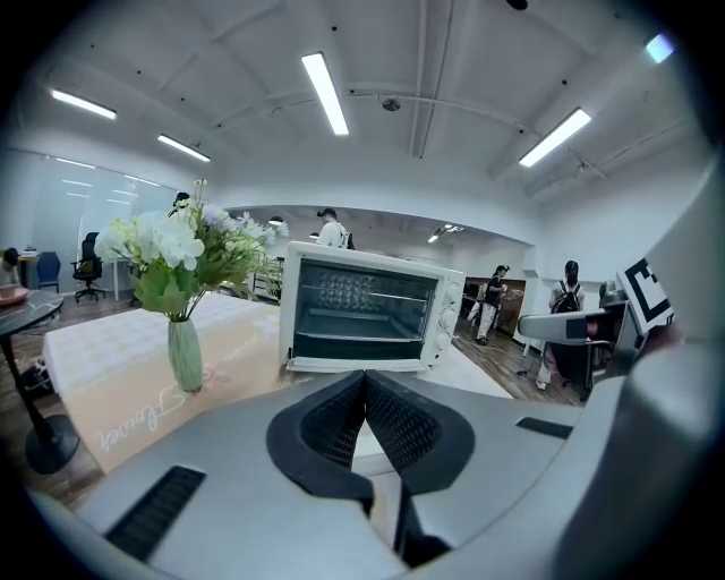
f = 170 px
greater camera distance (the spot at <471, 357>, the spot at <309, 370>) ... the spot at <471, 357>
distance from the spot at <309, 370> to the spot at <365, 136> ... 4.13 metres
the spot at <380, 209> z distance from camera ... 3.25 metres
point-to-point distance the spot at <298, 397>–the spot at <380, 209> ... 3.61 metres
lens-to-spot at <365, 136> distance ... 2.82 metres
